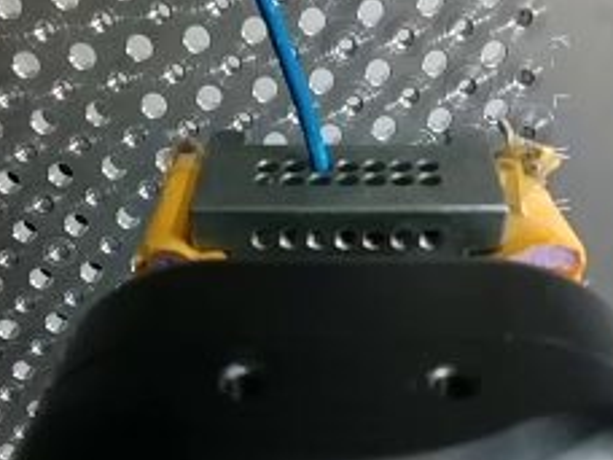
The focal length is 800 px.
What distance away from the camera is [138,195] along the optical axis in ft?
1.001

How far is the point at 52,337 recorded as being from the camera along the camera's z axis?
0.330 m

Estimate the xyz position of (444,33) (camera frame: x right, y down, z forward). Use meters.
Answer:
(0.048, -0.067, 0.281)

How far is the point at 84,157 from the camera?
30.0 centimetres

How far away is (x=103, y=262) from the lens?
31.6 centimetres

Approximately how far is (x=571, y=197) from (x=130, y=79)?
0.168 meters

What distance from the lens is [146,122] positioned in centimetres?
29.4

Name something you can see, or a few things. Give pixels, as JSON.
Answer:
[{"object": "blue cable", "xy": [289, 52]}, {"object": "dark connector", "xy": [345, 195]}]

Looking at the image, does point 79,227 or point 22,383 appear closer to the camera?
point 79,227

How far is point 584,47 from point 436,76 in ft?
0.169

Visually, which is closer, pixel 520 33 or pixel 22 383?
pixel 520 33

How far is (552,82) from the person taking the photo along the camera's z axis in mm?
287

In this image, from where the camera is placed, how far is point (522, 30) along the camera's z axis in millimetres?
280

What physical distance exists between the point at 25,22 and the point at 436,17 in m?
0.140

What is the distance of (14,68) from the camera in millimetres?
287

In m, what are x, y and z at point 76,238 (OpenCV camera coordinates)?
(-0.088, 0.003, 0.312)

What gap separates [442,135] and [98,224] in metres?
0.134
